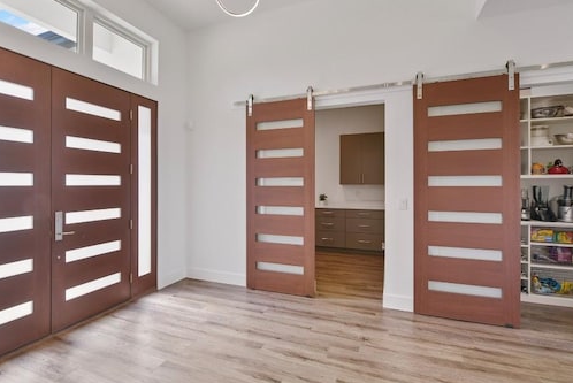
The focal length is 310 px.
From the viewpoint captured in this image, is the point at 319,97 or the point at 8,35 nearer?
the point at 8,35

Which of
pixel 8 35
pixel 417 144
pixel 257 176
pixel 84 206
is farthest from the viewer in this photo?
pixel 257 176

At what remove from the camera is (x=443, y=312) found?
11.3 ft

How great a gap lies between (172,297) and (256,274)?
44.4 inches

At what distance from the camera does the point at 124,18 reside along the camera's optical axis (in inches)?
133

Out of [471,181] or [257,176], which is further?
[257,176]

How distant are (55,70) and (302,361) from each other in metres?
3.35

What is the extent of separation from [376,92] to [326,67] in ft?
2.31

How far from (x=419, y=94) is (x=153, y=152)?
3.26 metres

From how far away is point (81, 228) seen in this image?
9.46 ft

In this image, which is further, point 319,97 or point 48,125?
point 319,97

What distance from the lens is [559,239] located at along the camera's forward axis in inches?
159

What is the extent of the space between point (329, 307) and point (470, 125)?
8.03 ft

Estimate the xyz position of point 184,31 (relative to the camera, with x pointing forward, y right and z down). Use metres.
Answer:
(4.45, -1.56, -2.42)

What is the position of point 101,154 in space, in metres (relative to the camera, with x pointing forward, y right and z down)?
(3.09, -2.00, -0.40)

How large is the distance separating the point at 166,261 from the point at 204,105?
2335 mm

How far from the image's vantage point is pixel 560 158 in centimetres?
423

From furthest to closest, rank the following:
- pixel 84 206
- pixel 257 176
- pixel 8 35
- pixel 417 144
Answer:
1. pixel 257 176
2. pixel 417 144
3. pixel 84 206
4. pixel 8 35

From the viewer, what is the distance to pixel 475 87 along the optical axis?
131 inches

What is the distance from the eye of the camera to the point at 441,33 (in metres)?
3.46

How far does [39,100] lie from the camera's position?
2476 millimetres

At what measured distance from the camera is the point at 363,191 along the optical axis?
21.7ft

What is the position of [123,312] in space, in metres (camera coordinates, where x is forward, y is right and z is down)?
(3.22, -1.82, 1.34)
